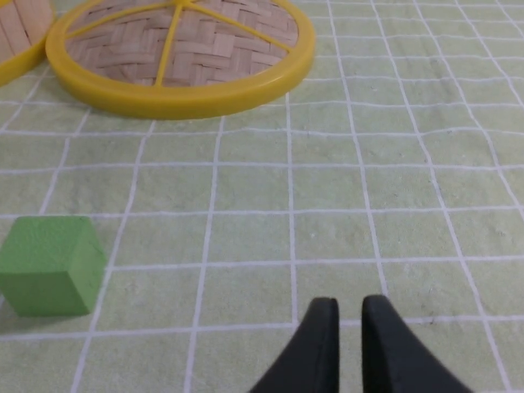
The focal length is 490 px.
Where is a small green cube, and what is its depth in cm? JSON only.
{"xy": [46, 264], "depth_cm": 22.1}
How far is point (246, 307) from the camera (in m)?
0.25
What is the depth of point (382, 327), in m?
0.10
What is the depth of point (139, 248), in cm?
27.6
